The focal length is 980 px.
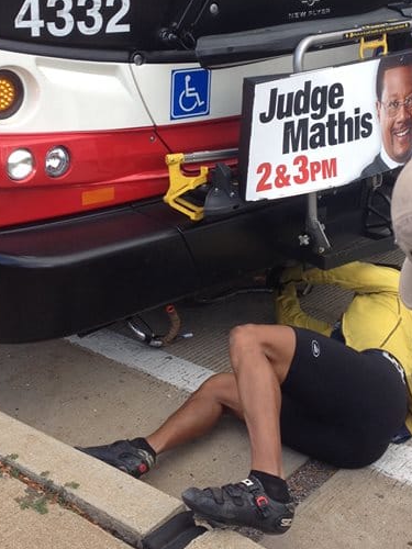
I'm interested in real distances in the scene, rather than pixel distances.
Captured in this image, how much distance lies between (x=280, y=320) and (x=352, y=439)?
105 cm

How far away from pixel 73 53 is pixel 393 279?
1.52m

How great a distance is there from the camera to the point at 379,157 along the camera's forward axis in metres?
4.07

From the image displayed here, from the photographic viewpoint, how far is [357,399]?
11.0 feet

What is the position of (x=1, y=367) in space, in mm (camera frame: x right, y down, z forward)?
(-890, 403, 4288)

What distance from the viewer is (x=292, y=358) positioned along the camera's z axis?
11.1ft

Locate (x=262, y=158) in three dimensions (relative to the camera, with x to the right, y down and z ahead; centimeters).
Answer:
(21, -44, 368)

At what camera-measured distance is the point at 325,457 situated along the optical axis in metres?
3.52

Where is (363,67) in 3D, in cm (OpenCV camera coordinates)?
(62, -82, 384)

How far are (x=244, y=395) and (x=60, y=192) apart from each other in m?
0.99

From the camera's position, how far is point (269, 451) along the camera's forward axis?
10.6 feet

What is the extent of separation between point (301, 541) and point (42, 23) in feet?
6.39

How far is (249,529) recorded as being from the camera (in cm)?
313

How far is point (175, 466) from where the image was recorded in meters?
3.59

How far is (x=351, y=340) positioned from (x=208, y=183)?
32.0 inches

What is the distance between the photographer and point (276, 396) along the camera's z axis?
11.0 ft

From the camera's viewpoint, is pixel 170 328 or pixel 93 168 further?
pixel 170 328

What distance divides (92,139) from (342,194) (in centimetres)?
120

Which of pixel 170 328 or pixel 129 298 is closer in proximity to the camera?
pixel 129 298

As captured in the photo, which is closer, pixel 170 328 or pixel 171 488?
pixel 171 488

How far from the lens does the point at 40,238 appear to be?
347cm
